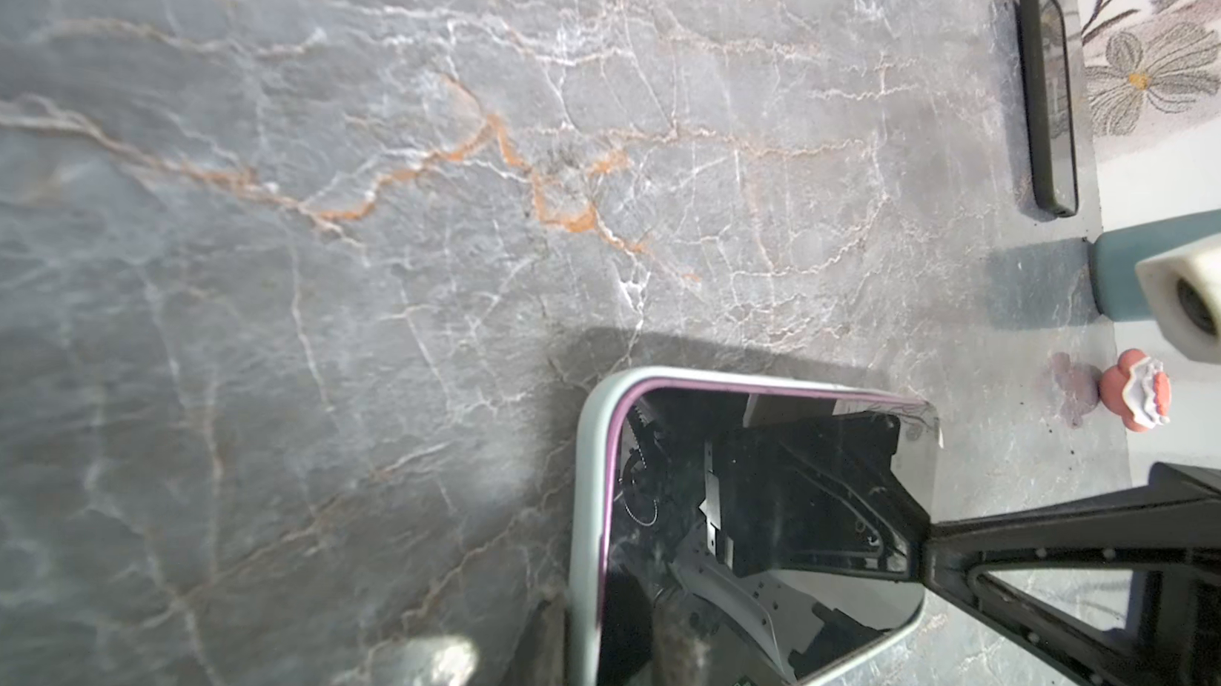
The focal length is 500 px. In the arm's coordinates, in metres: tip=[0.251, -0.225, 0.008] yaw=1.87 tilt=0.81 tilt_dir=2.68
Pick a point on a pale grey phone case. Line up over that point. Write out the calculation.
Pale grey phone case: at (582, 515)
Going straight down, the gripper lands at: (593, 625)
Gap right in the picture: about 0.000 m
Gap up in the picture: about 0.018 m
Picture right, in the arm's axes = (cos(yaw), sin(yaw)) = (cos(1.87), sin(1.87)) = (-0.295, 0.956)
Picture up, in the arm's axes = (-sin(yaw), cos(yaw)) = (-0.956, -0.295)
Move = gap right * picture right + gap up * picture up = 0.000 * (-0.295, 0.956) + 0.018 * (-0.956, -0.295) = (-0.017, -0.005) m
New position = tip + move = (0.251, -0.225) + (-0.017, -0.005) = (0.234, -0.230) m
Length of the move = sqrt((-0.017)^2 + (-0.005)^2) = 0.018 m
Lined up already (within 0.02 m)? 0.018 < 0.02, so yes
